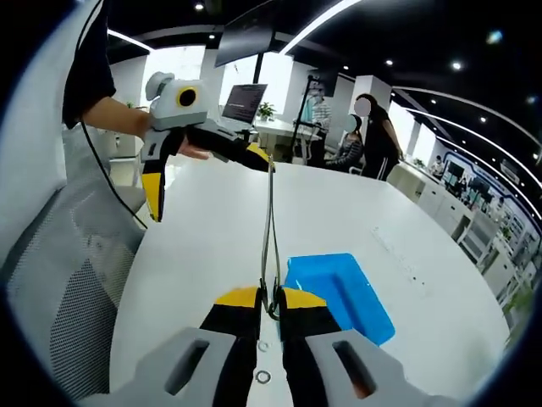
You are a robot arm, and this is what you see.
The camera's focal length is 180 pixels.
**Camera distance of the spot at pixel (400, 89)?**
Roughly 9.3 feet

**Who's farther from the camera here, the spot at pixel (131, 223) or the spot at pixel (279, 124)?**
The spot at pixel (279, 124)

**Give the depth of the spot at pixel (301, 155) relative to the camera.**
Roughly 8.1 feet

